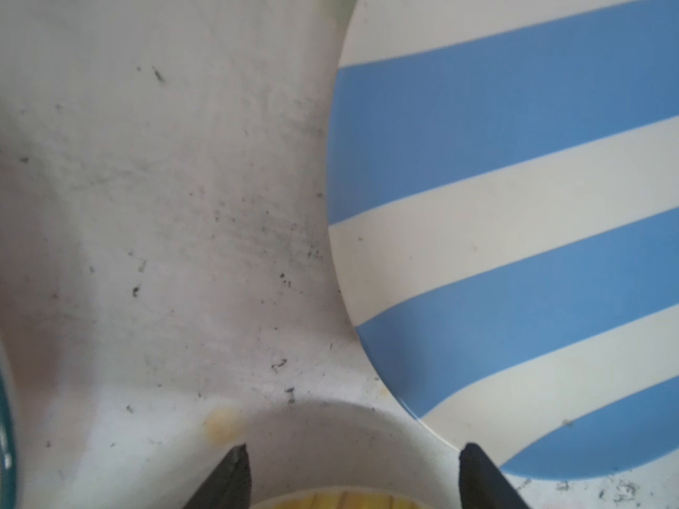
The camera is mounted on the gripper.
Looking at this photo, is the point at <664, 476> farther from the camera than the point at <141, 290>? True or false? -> True
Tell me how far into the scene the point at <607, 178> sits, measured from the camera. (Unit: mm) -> 113 mm
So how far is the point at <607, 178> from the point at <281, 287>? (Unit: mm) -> 112 mm
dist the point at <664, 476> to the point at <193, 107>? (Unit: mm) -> 228 mm
